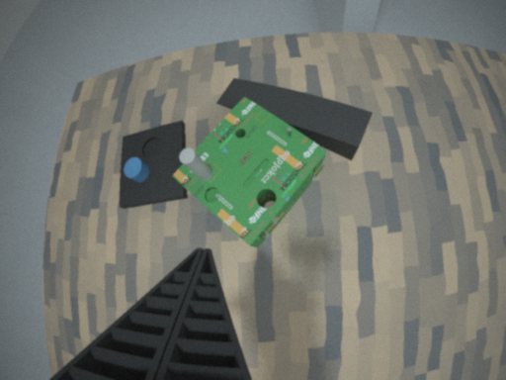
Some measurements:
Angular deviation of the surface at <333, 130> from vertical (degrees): 78°
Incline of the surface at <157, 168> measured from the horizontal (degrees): 0°
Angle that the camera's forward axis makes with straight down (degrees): 17°
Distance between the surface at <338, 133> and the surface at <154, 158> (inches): 10 in
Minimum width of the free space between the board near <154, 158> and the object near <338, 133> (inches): 2 in
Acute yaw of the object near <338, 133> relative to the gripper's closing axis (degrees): 28°
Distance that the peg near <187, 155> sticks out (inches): 2 in
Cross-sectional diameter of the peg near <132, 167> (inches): 1 in
